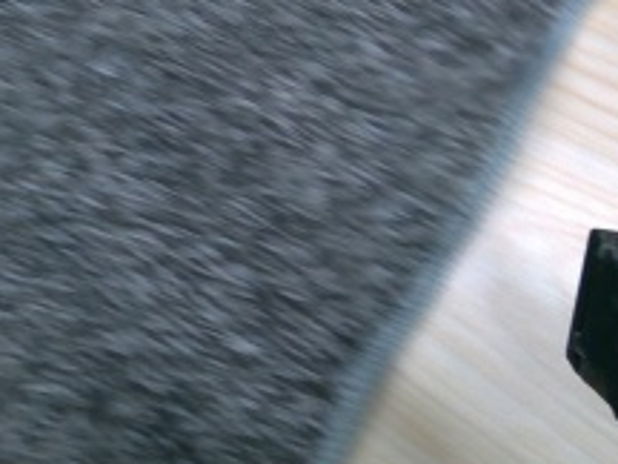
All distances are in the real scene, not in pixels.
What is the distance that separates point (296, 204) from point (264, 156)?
0.014 metres

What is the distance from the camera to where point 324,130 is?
0.152 meters

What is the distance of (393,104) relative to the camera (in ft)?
0.512

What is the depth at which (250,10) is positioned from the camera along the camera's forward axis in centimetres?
16.3

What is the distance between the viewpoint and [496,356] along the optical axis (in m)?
0.137

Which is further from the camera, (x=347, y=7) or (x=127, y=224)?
(x=347, y=7)

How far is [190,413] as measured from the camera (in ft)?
0.412

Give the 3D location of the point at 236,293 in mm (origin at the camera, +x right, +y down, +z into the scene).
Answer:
(-16, 13, 135)

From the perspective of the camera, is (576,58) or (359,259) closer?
(359,259)

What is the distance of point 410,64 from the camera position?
16.1 cm

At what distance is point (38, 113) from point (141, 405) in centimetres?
7.5

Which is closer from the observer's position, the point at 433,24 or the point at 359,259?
the point at 359,259

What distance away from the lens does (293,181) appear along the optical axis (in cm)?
14.6

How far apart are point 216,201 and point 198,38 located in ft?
0.153

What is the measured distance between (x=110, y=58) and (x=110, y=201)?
0.040 m

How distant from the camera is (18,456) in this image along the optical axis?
0.119 m

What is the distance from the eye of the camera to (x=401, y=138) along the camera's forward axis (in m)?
0.153

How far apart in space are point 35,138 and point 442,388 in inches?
4.24

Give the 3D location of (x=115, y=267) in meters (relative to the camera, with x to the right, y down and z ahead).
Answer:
(-0.043, 0.008, 0.135)

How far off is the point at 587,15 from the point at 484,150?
5.0cm

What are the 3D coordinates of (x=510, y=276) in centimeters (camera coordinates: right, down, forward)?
(4.3, 0.9, 14.3)
